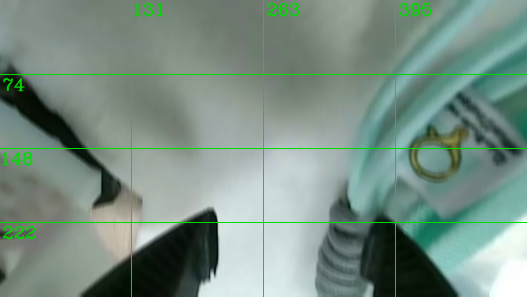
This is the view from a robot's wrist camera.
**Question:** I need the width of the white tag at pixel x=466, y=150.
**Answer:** 31 millimetres

